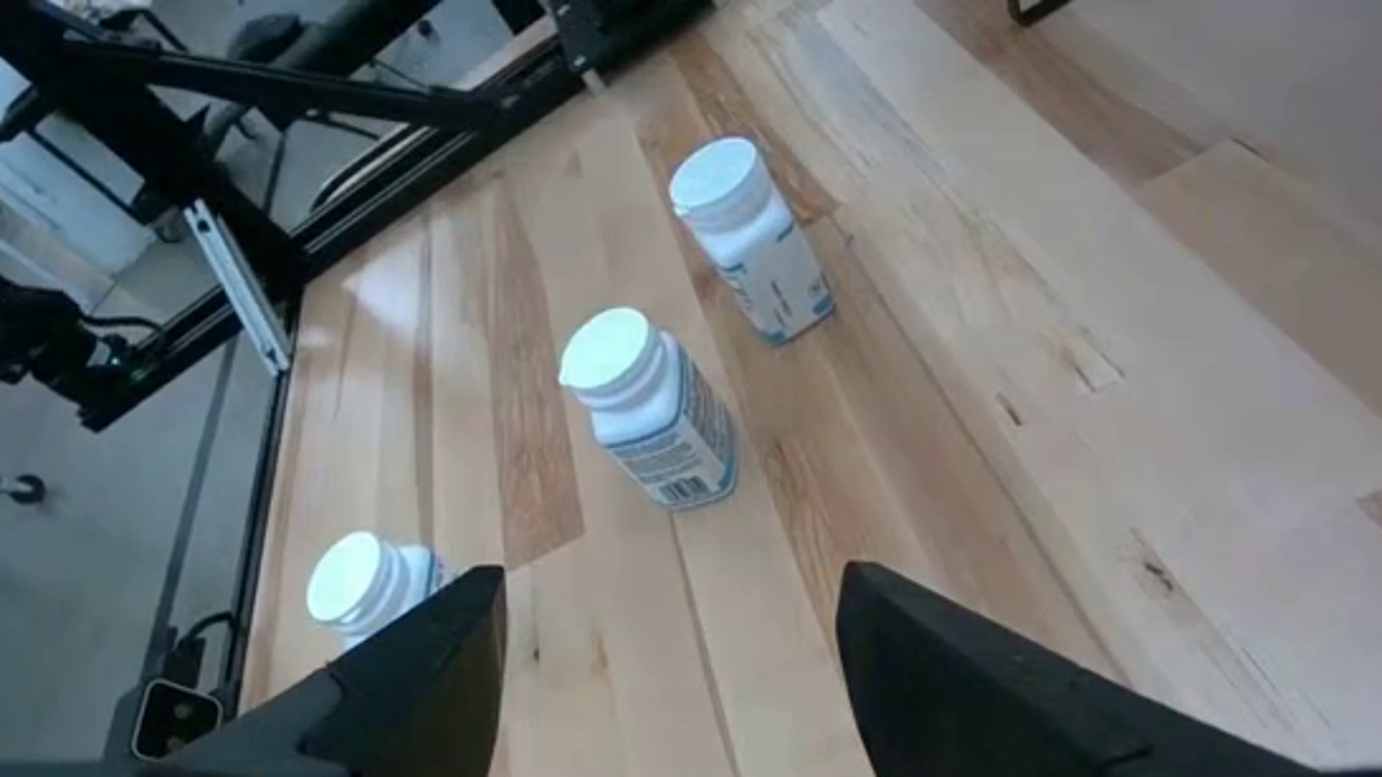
- the chunky white bottle seen at x=659, y=418 length: 9.2 centimeters.
- the chunky white bottle seen at x=659, y=418 width across: 5.0 centimeters.
- est. distance the chunky white bottle seen at x=659, y=418 to the small white-capped bottle seen at x=378, y=578: 12.7 centimeters.
